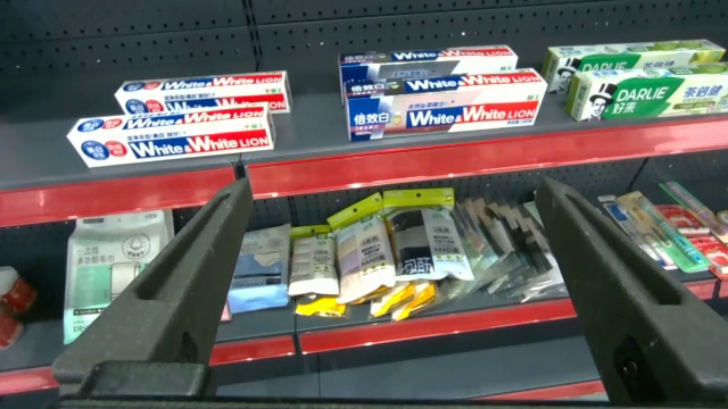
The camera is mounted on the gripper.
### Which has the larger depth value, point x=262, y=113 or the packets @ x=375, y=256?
The packets @ x=375, y=256

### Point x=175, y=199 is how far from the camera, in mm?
433 millimeters

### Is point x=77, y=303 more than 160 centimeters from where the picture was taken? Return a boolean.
False

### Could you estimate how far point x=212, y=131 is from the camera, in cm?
41.6 centimeters

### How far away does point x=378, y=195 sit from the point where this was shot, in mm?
826 millimeters

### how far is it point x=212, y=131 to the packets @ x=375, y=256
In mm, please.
419 millimeters

